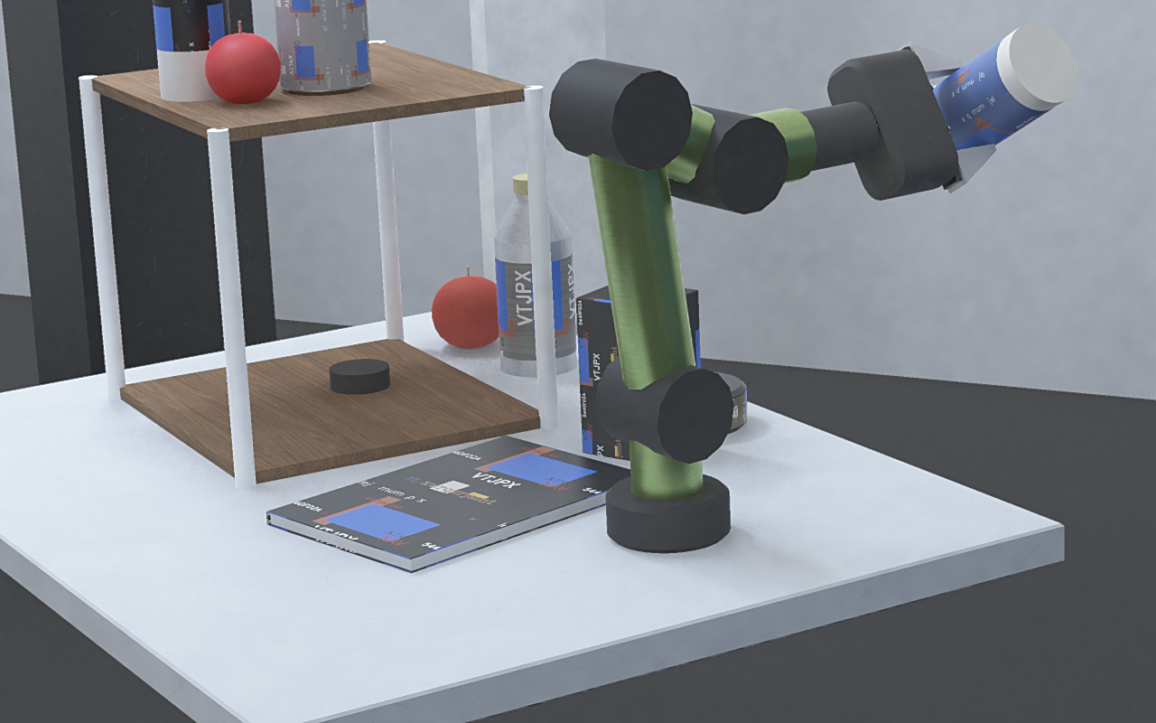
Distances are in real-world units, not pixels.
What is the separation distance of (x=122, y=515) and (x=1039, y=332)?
316.8 cm

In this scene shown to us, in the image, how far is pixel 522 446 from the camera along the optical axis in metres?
2.22

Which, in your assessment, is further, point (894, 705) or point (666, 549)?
point (894, 705)

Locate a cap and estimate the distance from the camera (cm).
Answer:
(359, 376), 238.1 cm

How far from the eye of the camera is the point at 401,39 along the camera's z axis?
5513 millimetres

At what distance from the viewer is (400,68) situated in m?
2.35

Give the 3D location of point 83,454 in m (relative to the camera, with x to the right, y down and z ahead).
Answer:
(-0.406, 0.076, 2.288)

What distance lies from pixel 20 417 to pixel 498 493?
1.697 feet

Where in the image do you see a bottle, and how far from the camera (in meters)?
[520, 288], 2.432 meters

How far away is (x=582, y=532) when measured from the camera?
2.04m

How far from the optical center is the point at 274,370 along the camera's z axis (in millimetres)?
2470

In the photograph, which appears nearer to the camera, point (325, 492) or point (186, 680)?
point (186, 680)

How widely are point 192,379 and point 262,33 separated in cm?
328.8

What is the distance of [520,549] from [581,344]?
24.6cm

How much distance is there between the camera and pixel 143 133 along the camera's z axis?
4148 mm

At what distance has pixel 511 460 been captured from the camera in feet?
7.16

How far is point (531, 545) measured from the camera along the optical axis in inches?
79.61

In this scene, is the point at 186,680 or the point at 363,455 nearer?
the point at 186,680

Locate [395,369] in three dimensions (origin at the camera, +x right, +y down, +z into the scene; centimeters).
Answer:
(-16.1, 0.7, 245.9)
